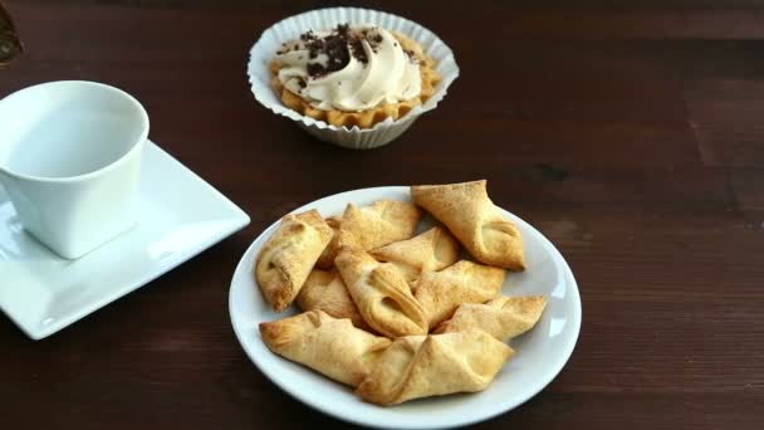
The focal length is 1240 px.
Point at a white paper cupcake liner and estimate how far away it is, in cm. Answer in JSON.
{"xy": [328, 23], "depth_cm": 70.6}
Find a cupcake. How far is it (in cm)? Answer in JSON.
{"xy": [351, 73], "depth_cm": 65.0}
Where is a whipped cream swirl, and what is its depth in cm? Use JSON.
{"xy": [349, 68], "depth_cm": 64.9}
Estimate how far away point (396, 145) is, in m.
0.66
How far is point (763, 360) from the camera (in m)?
0.56
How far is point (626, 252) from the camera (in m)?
0.60
